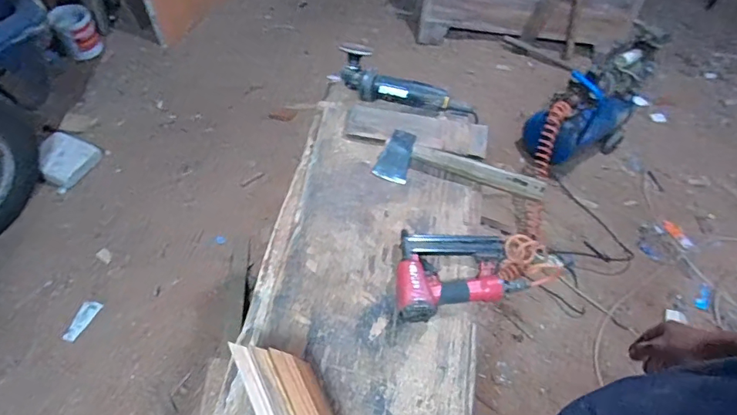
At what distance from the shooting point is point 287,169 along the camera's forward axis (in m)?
2.105

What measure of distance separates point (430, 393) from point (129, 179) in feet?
5.799

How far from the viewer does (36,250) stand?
70.23 inches

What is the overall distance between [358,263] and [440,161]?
29.4cm

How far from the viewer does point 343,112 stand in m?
1.127

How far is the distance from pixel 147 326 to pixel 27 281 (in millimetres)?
488

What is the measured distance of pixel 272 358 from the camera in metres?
0.701

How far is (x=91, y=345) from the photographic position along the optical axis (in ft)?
5.336

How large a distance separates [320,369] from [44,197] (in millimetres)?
1684

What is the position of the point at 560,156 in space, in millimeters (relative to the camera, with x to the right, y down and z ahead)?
(866, -232, 2134)

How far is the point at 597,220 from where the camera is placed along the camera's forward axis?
1.938 m

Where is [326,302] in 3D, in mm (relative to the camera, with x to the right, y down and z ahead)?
(-77, 175, 870)

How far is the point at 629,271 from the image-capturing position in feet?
5.862

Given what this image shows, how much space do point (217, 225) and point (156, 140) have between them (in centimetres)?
52.5

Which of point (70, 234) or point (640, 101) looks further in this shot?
point (640, 101)

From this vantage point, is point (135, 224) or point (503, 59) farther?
point (503, 59)

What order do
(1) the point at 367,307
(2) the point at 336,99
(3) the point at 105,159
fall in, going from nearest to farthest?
(1) the point at 367,307 → (2) the point at 336,99 → (3) the point at 105,159

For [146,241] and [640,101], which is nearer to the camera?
[146,241]

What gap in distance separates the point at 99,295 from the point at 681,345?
176.0cm

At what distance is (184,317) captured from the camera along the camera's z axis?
1695 millimetres

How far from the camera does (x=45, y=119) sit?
6.829 ft

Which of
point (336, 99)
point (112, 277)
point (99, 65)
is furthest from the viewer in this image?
point (99, 65)

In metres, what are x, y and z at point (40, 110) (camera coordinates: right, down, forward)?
(-1.424, -0.420, 2.051)
